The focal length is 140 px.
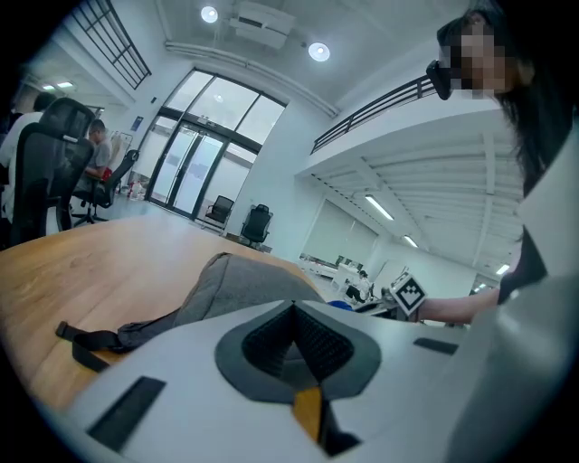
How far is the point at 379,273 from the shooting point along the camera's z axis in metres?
5.484

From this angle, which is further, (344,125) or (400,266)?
(400,266)

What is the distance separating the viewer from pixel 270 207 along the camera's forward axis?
147.37 inches

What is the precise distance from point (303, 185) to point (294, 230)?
136.1 cm

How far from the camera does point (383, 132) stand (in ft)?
4.050

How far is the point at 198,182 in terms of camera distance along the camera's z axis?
3256mm

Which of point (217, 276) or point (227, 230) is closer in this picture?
point (217, 276)

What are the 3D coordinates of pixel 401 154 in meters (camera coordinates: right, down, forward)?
(1.632, -1.166, 1.544)

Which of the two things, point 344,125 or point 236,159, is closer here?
point 344,125

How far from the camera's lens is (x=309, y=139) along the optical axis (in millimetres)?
3736

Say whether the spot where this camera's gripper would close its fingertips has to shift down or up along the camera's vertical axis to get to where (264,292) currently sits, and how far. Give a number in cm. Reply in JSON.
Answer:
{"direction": "down", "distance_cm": 4.2}

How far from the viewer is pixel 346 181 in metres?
3.299

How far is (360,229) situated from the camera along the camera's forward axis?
16.488 feet

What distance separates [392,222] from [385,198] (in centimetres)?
177.0

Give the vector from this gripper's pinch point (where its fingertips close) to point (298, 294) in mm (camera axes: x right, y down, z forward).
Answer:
(4, 60, 128)

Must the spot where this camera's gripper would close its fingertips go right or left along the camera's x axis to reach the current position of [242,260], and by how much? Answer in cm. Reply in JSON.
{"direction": "left", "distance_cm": 13.5}

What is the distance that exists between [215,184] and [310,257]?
369.4cm

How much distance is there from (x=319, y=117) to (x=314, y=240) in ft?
13.610

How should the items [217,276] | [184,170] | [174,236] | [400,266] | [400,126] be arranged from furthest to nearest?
[400,266], [184,170], [400,126], [174,236], [217,276]

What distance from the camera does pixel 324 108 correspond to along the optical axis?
338.3 centimetres

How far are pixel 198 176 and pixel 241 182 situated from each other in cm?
122.3

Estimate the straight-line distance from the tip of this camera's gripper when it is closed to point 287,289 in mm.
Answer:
136

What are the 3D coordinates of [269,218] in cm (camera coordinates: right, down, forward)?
(-55.8, -35.3, 340.0)

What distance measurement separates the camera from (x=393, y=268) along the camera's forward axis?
5040 mm

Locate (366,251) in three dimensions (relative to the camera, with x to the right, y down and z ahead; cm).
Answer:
(323.3, 83.6, 540.3)

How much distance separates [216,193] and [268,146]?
1.952 m

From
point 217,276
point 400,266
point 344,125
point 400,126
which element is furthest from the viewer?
point 400,266
